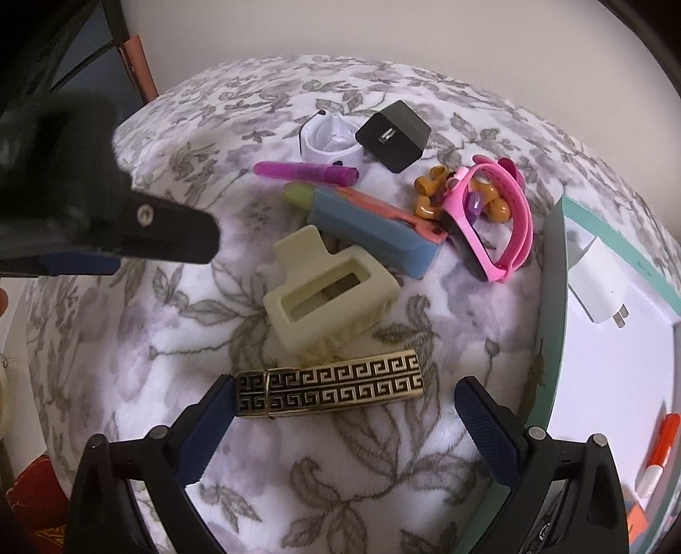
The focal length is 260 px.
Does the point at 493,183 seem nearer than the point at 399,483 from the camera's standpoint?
No

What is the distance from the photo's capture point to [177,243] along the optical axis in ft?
0.217

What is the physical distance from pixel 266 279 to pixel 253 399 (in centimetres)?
6.4

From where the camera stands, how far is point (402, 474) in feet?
0.315

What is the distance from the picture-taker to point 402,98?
0.229m

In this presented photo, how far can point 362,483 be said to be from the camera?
0.095 m

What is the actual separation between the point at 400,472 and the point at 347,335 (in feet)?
0.220

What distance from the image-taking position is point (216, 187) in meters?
0.178

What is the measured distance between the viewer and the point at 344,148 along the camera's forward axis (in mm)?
186

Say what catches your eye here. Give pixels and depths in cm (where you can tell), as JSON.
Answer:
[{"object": "black cube", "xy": [394, 134], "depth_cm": 14.4}, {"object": "teal-rimmed white tray", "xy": [553, 307], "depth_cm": 10.4}, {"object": "pink band", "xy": [502, 222]}, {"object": "orange-capped marker", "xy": [657, 451]}, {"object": "white plug", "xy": [600, 285]}, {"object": "magenta marker", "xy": [307, 172], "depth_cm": 15.2}]

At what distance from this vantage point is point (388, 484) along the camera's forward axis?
0.094 metres

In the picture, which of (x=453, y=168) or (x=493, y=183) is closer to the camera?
(x=493, y=183)

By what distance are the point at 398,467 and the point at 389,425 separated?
0.021m

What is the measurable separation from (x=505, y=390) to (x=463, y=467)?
0.141 feet

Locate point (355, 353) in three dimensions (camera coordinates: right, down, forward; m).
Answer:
(0.005, 0.025, 0.120)

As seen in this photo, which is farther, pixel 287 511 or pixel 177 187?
pixel 177 187

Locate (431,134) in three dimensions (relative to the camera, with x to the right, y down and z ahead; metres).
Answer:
(0.077, -0.148, 0.192)

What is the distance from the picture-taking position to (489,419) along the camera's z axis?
0.074 meters
